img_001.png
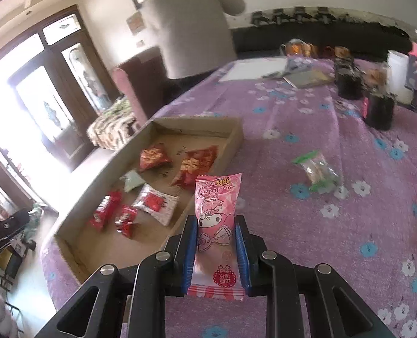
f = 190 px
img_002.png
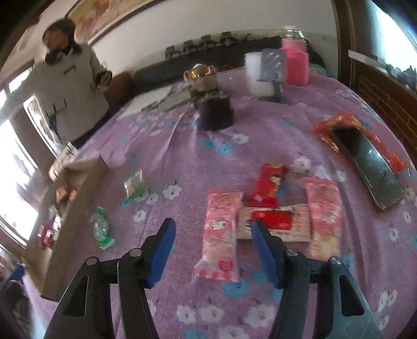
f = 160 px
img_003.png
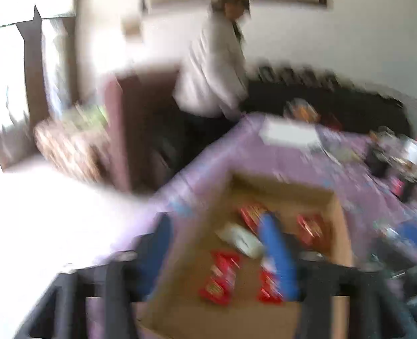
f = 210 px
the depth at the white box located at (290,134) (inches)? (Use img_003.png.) 24
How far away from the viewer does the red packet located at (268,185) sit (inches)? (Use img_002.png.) 6
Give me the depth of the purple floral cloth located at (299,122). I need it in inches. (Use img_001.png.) 10
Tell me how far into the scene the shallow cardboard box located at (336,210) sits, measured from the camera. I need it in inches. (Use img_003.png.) 11
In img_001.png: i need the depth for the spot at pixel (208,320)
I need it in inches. 5
